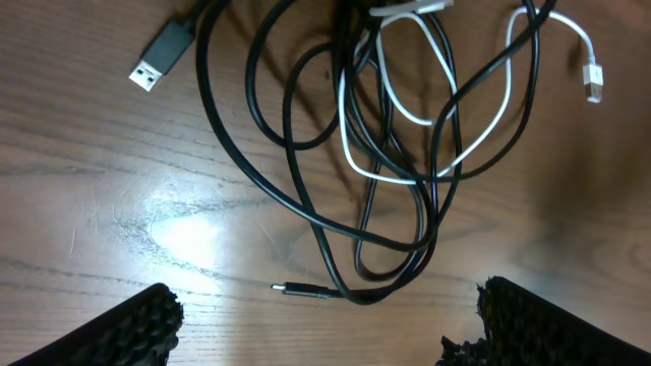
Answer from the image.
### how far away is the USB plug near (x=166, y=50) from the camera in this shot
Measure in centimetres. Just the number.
17.4

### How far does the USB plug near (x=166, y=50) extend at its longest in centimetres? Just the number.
4.0

